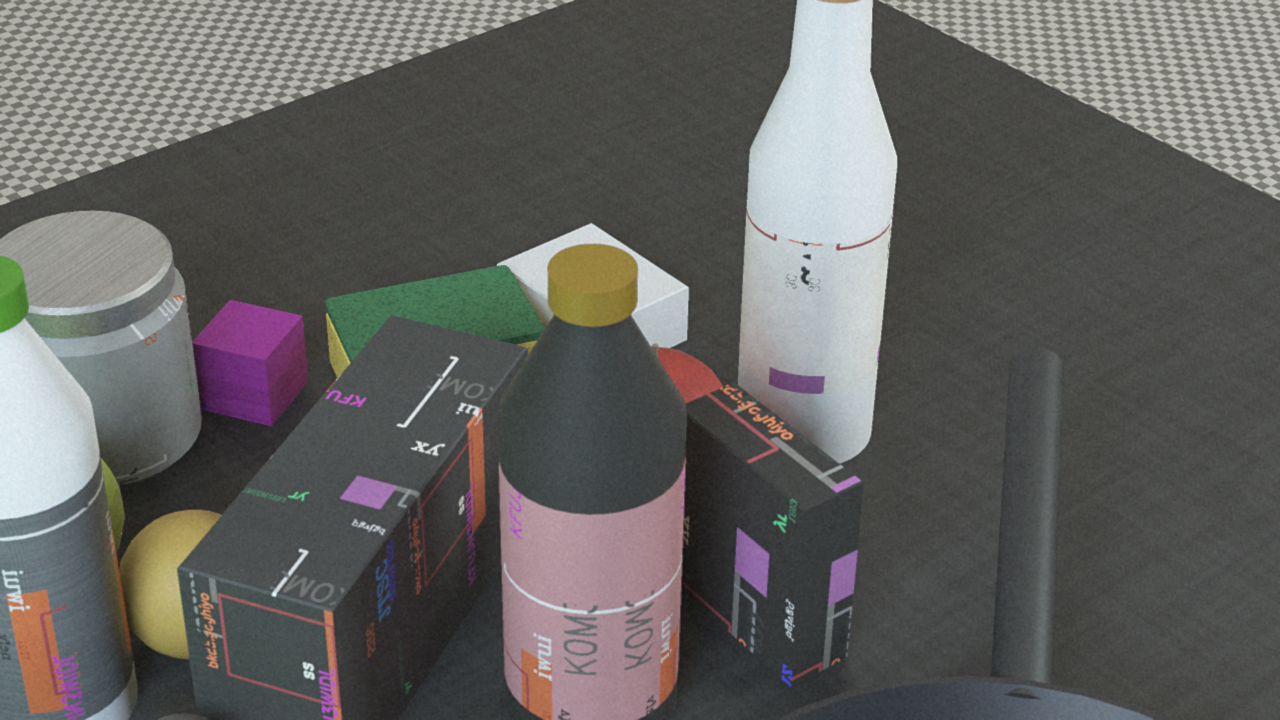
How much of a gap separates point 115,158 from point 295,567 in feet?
6.407

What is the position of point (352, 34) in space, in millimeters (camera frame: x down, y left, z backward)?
(-427, 377, -2886)

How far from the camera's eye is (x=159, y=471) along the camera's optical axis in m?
0.933

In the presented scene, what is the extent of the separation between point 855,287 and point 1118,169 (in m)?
0.316

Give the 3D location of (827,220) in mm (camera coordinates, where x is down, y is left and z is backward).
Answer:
(-56, -75, -878)

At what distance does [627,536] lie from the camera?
75.2 centimetres

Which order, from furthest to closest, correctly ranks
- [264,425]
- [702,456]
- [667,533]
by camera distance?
1. [264,425]
2. [702,456]
3. [667,533]

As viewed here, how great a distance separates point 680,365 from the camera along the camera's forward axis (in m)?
0.908

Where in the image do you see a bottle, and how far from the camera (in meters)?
(591,505), 0.741 meters

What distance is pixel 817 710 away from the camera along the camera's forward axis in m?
0.770

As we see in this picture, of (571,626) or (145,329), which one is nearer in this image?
(571,626)

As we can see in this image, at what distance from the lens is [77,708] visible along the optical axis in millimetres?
797

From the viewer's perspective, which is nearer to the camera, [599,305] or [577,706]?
[599,305]

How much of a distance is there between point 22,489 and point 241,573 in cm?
7.8

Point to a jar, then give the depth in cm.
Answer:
(115, 331), 89.0 cm

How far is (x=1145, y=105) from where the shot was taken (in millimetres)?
2765

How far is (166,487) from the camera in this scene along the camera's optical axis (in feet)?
3.066

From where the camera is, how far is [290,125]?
1.186 metres

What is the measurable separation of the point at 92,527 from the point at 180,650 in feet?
0.264
